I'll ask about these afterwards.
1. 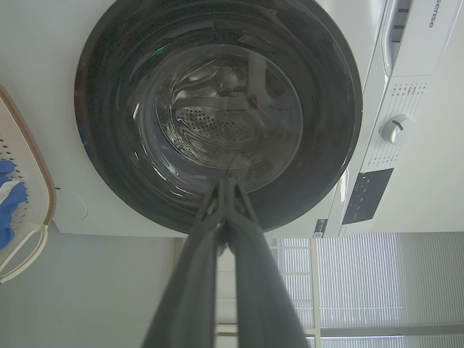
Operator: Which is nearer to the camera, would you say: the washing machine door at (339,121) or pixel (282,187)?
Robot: The washing machine door at (339,121)
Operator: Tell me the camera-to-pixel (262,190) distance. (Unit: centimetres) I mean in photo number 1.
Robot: 51.6 cm
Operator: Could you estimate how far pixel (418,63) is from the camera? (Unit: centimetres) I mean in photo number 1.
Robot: 39.9 cm
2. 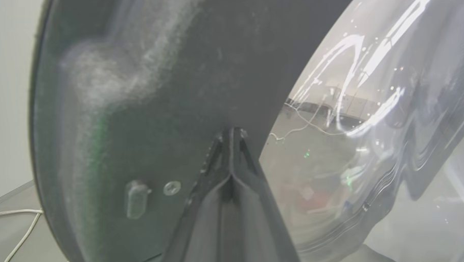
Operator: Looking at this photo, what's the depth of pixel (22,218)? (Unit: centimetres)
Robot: 73.9 cm
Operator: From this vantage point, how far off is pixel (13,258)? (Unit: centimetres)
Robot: 64.1 cm
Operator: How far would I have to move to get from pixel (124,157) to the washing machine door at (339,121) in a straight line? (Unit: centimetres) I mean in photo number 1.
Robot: 40.1 cm
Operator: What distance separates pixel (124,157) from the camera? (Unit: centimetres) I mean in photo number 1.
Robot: 45.7 cm
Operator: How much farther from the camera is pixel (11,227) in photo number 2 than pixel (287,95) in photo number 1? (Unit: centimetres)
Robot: 28.1 cm
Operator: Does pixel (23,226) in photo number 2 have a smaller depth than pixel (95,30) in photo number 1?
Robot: No
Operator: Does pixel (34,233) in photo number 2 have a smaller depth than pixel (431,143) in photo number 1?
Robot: No
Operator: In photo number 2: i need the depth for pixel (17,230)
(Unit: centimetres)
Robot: 70.4 cm
